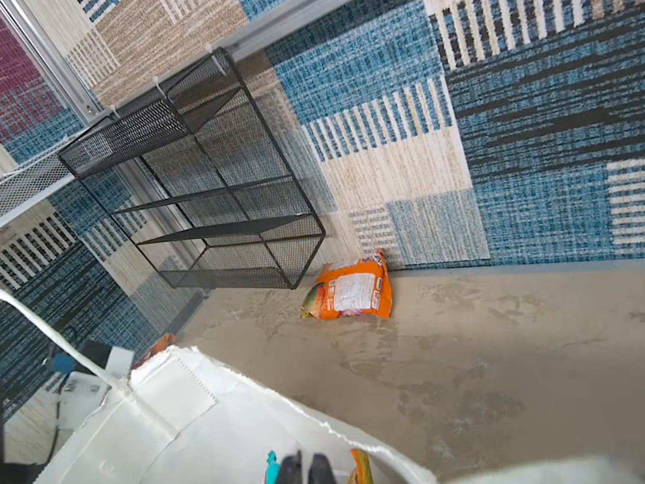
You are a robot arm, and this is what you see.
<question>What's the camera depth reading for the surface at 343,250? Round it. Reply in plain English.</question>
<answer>Relative to the camera, the surface at 343,250 sits at a depth of 0.71 m.</answer>
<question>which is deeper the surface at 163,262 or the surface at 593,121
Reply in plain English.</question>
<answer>Comparing how far the surface at 163,262 and the surface at 593,121 are from the camera, the farther is the surface at 163,262.</answer>
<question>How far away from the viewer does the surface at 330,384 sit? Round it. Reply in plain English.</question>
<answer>Relative to the camera, the surface at 330,384 sits at a depth of 0.52 m.</answer>
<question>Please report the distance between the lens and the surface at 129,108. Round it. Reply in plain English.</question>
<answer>The distance between the lens and the surface at 129,108 is 0.66 m.</answer>
